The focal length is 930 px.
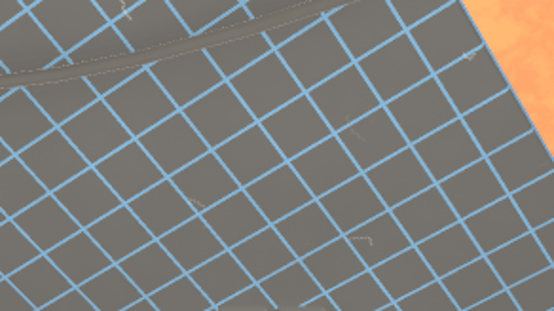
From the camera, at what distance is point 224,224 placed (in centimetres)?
34.5

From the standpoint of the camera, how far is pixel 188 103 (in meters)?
0.320

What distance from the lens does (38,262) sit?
347 millimetres

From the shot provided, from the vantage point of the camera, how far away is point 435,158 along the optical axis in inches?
13.33

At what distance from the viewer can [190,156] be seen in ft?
1.083

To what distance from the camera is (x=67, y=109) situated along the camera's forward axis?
0.317 meters
